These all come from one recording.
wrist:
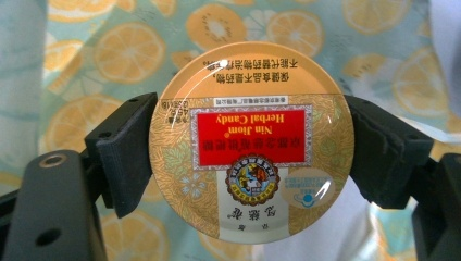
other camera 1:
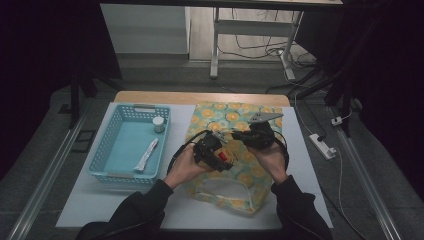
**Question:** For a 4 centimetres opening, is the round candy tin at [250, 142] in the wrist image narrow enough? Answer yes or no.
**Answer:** No

